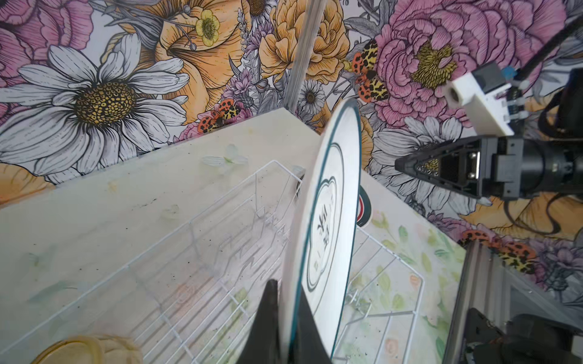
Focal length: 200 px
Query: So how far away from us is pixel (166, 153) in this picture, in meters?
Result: The depth is 0.521 meters.
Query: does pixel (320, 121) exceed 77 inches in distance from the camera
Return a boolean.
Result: false
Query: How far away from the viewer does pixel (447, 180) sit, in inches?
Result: Approximately 9.8 inches.
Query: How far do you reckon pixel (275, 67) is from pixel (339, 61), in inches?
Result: Looks like 8.0 inches.
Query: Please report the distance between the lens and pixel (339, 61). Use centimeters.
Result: Pixel (339, 61) sits about 64.6 centimeters away.
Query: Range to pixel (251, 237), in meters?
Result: 0.430 meters or so.
